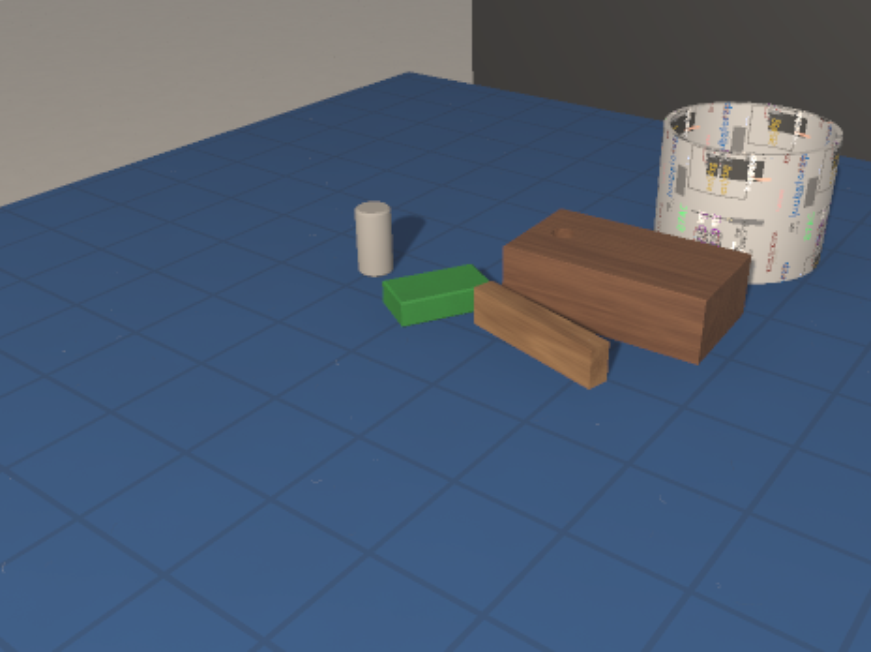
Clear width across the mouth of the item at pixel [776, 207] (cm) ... 10 centimeters
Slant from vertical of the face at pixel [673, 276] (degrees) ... 90°
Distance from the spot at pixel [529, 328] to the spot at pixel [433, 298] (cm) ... 6 centimeters
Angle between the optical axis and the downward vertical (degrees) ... 61°
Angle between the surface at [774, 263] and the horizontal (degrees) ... 90°
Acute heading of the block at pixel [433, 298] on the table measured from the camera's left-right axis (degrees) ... 22°
